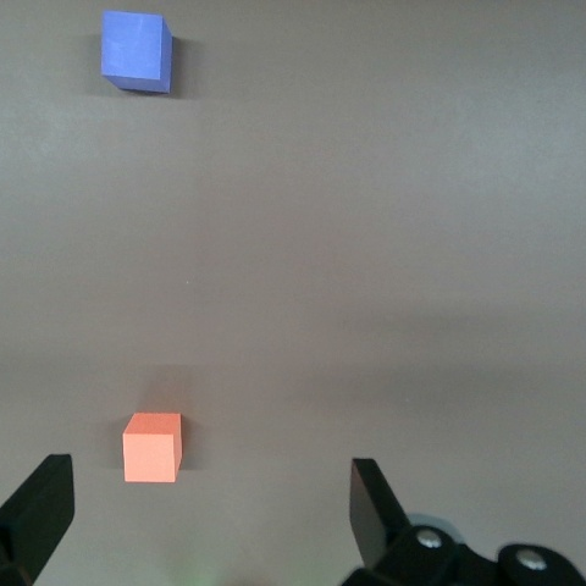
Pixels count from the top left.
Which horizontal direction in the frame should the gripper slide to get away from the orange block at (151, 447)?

right

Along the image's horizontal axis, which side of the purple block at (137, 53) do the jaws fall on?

right

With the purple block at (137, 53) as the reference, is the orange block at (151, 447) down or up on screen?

down

